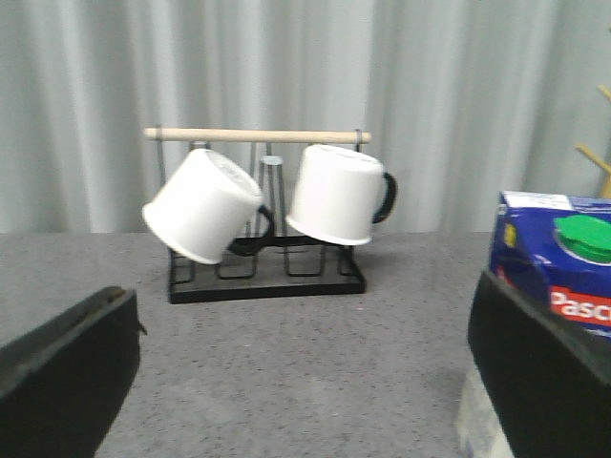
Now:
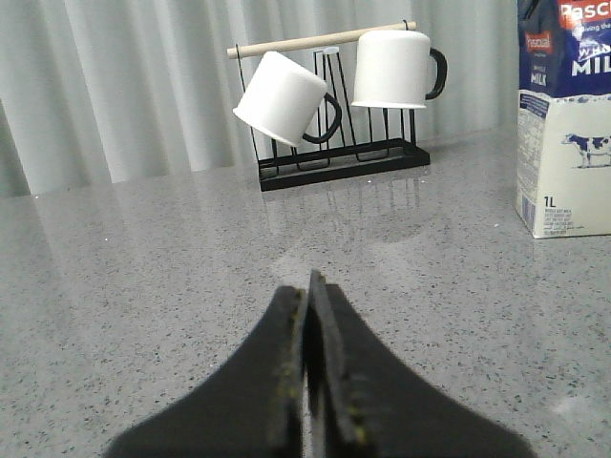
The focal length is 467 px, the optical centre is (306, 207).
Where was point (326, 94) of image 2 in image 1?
[261, 207]
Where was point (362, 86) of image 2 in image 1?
[301, 206]
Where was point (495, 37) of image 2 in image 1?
[450, 141]
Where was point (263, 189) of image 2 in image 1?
[171, 300]
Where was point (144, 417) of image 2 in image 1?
out of view
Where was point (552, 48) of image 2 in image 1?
hidden
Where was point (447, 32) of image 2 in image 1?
[403, 127]
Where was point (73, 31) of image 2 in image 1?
out of view
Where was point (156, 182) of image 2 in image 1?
[43, 247]
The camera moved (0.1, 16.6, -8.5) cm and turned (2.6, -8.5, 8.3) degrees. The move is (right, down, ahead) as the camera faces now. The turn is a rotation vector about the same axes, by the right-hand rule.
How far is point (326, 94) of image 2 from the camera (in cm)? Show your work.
Match in image 1: (261, 207)
Lens distortion: small
Without the rotation = (261, 207) rotated by (-2.6, 8.5, -8.3) degrees = (332, 230)
Shift in y = 230 - 94 = 136 px
Pixels from centre = 230 - 207 = 23 px
Depth = (focal length * move down - pixels from centre * move ahead) / shift = (467 * 16.6 - 23 * (-8.5)) / 136 = (7752.2 - (-195.5)) / 136 = 7947.7 / 136 = 58.4 cm
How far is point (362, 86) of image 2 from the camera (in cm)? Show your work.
Match in image 1: (301, 206)
Lens distortion: small
Without the rotation = (301, 206) rotated by (-2.6, 8.5, -8.3) degrees = (372, 223)
Shift in y = 223 - 86 = 137 px
Pixels from centre = 223 - 207 = 16 px
Depth = (focal length * move down - pixels from centre * move ahead) / shift = (467 * 16.6 - 16 * (-8.5)) / 137 = (7752.2 - (-136)) / 137 = 7888.2 / 137 = 57.6 cm
